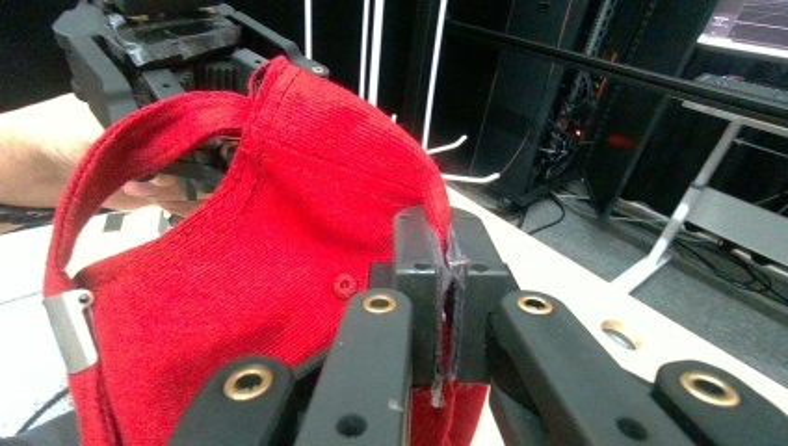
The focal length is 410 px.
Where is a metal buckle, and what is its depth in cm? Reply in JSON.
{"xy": [69, 329], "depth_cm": 9.3}
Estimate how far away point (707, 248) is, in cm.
185.2
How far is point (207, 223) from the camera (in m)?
0.111
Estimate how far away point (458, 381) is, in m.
0.086
